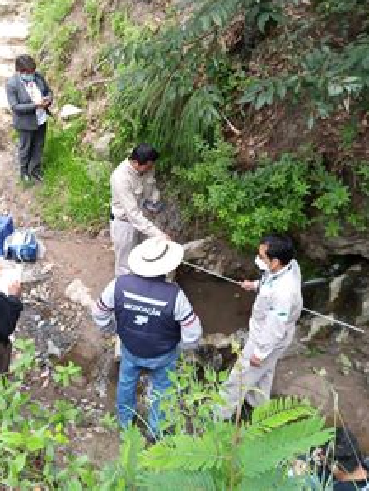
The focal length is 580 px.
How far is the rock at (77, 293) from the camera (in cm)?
638.9
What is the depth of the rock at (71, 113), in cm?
807.8
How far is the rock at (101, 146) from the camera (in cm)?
739.5
